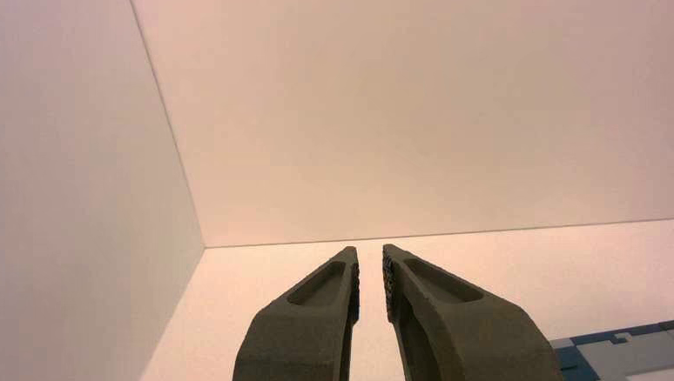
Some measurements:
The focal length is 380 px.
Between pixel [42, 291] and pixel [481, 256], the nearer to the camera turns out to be pixel [42, 291].
